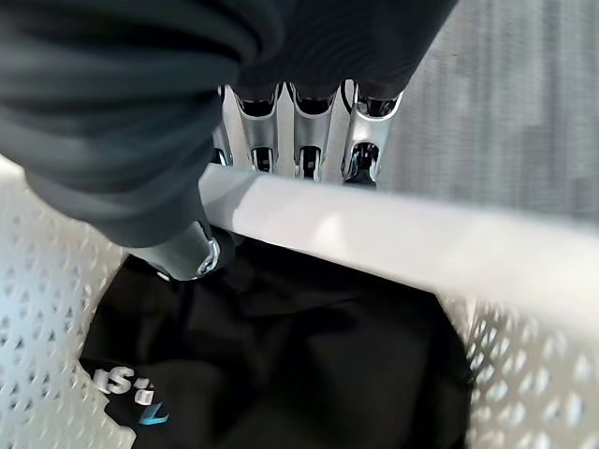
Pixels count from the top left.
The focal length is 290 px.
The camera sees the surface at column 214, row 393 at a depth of 14.4 cm.
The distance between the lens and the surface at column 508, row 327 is 10.2 cm.
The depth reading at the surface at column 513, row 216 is 7.9 cm.
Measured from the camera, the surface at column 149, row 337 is 16.2 cm away.
